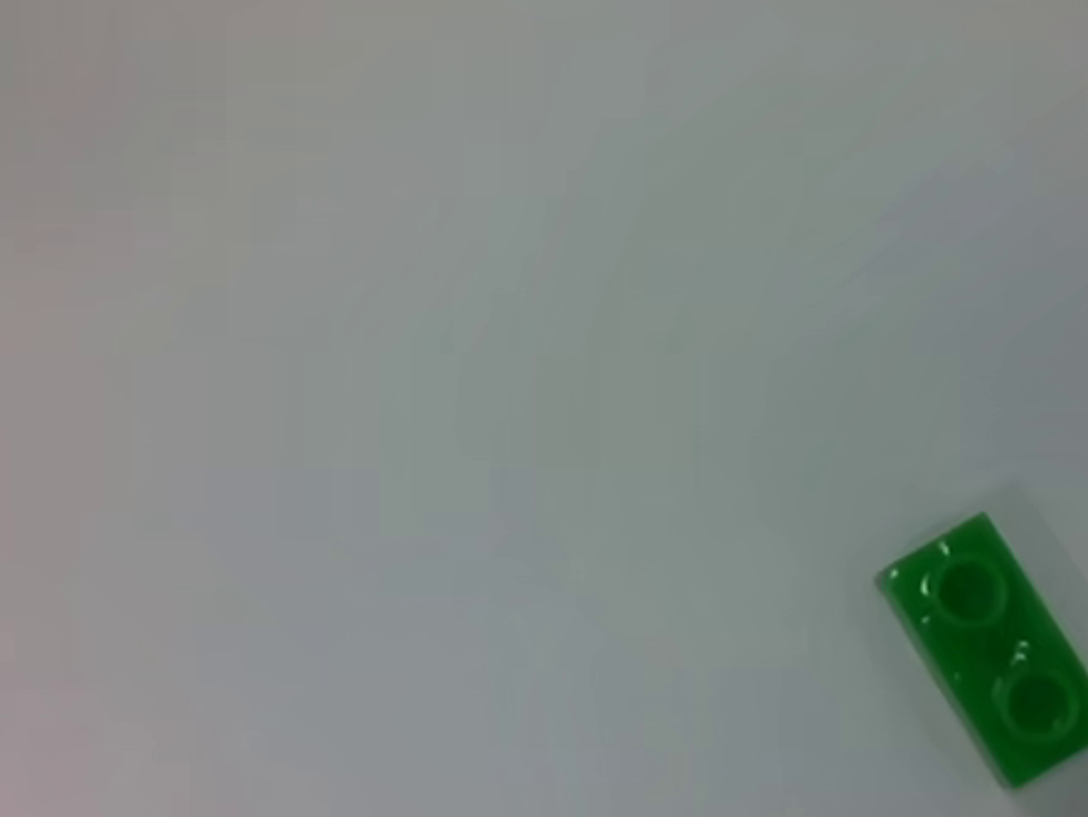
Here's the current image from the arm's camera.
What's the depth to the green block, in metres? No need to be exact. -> 0.19
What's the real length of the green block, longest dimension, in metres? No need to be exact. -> 0.03
